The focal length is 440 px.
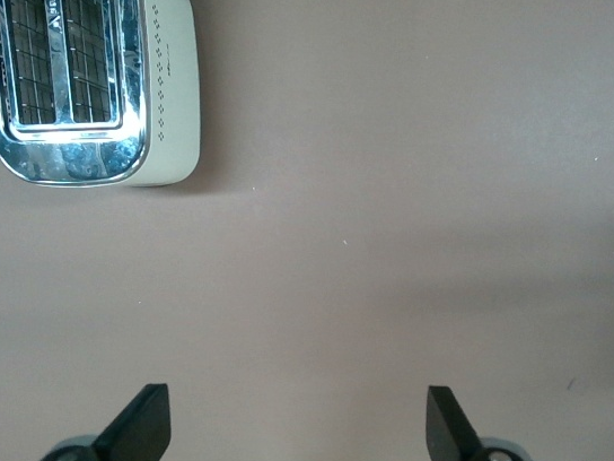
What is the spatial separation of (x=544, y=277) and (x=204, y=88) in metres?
0.514

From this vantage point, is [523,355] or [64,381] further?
[64,381]

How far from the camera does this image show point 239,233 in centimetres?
59.3

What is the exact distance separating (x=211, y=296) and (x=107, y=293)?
5.75 inches

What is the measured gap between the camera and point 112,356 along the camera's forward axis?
624 mm

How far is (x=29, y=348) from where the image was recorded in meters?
0.631

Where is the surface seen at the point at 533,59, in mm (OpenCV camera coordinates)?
(286, -216, 545)

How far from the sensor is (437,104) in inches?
21.99

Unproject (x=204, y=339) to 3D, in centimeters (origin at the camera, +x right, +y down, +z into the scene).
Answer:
(-14.3, 15.3, 61.2)

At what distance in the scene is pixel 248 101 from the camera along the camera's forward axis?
1.884 ft

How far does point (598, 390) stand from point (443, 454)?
60.6cm

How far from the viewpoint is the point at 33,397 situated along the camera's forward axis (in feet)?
2.096

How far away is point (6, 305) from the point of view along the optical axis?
0.627 m

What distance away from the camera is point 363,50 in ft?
1.831

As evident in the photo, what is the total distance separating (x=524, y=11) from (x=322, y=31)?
253 mm

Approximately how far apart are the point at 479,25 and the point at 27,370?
774 millimetres

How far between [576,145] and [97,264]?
65.8cm

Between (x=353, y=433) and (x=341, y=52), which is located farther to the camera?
(x=353, y=433)

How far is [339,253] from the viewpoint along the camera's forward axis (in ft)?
1.926

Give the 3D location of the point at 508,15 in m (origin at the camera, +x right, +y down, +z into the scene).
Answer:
(0.252, -0.268, 0.542)
